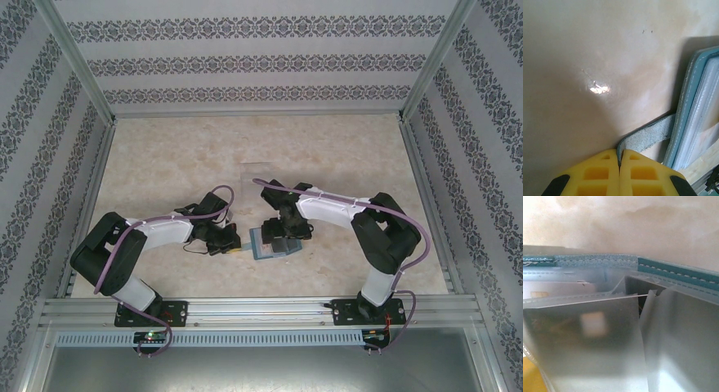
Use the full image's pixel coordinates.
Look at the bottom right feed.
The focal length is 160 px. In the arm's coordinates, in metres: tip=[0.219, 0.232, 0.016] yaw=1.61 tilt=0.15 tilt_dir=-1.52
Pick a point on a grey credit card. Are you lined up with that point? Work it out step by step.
Grey credit card: pixel (590, 351)
Spot straight below the gripper: (640, 353)
Offset right in the image: about -0.029 m
Offset up in the image: about 0.001 m
Image right, in the arm's axes = (cos(yaw), sin(yaw)) = (cos(1.61), sin(1.61)) = (-0.039, 0.999)
Image up, in the arm's axes = (-sin(yaw), cos(yaw)) = (-0.999, -0.039)
Move = offset right * image right + offset up * image up = -0.029 * (-0.039, 0.999) + 0.001 * (-0.999, -0.039) = (0.000, -0.029) m
Goal = tip + move = (0.219, 0.232) + (0.000, -0.029) = (0.219, 0.203) m
Distance to move = sqrt(0.000^2 + (-0.029)^2) = 0.029 m
Lined up (within 0.02 m)? 0.029 >= 0.02, so no
